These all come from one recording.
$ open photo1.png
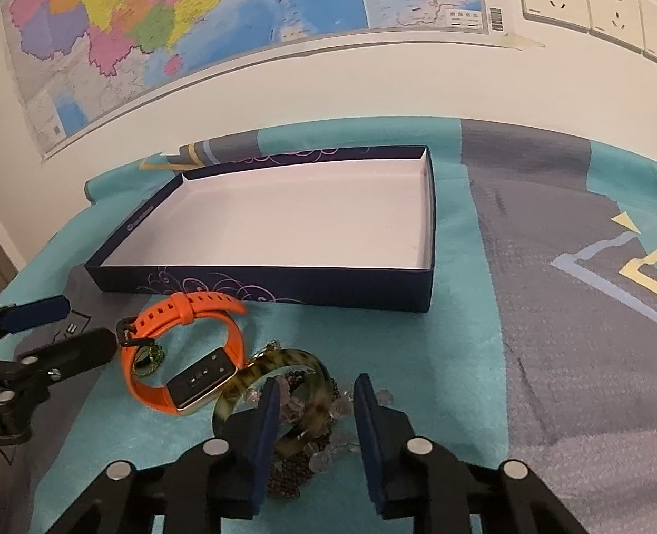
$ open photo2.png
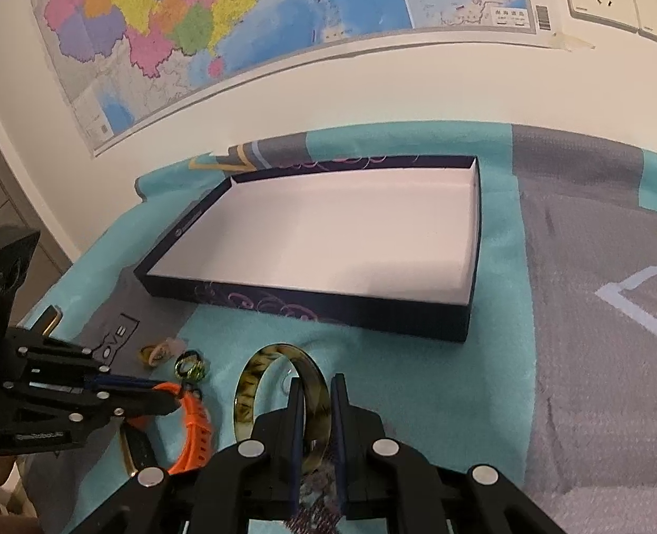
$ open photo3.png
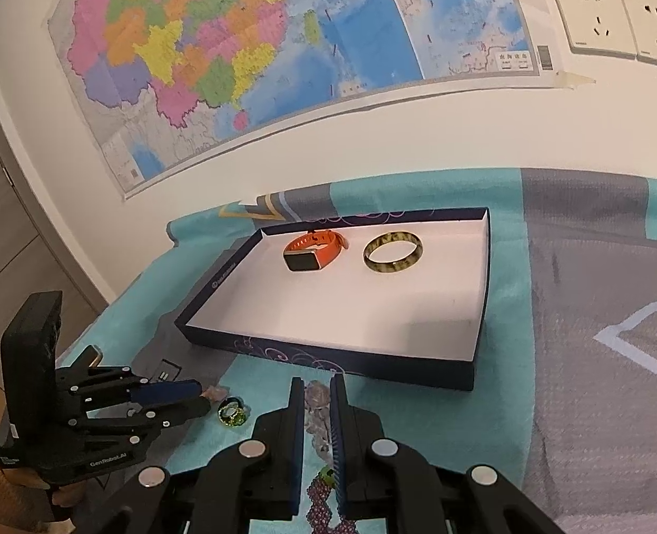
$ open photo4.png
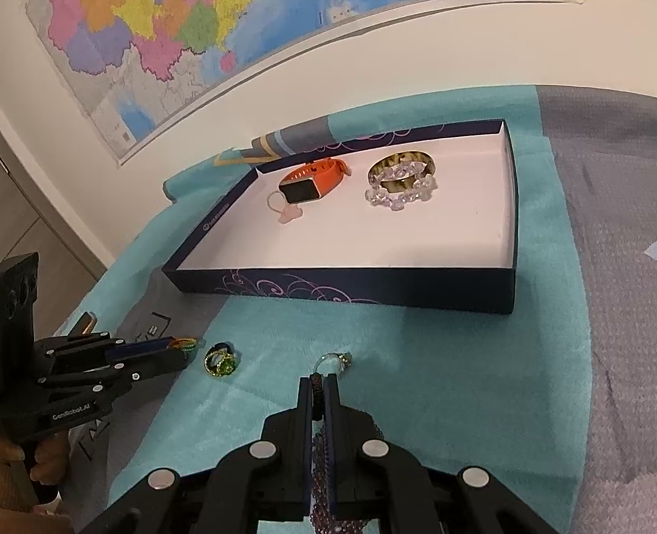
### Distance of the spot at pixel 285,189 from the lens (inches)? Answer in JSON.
{"result_in": 12.4}

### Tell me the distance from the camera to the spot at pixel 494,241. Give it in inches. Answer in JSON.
{"result_in": 7.1}

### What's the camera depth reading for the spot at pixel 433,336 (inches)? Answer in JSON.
{"result_in": 6.1}

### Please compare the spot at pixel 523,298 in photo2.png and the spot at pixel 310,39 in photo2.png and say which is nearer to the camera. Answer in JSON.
{"result": "spot at pixel 523,298 in photo2.png"}

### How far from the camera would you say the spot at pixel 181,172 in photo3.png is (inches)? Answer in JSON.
{"result_in": 23.0}

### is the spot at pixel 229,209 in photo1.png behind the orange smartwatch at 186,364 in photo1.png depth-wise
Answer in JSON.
{"result": true}

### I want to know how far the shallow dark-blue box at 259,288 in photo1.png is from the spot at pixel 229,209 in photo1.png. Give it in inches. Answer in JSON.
{"result_in": 6.1}

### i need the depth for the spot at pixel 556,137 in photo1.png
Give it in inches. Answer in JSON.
{"result_in": 11.4}

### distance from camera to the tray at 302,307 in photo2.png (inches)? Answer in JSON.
{"result_in": 8.0}

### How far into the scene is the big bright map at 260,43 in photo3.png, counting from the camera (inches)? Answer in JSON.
{"result_in": 14.0}

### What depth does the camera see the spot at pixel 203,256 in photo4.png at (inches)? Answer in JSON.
{"result_in": 12.5}

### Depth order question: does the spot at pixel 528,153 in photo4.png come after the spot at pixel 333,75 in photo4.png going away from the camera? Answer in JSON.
{"result": false}

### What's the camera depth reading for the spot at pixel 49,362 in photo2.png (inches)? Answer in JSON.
{"result_in": 5.6}

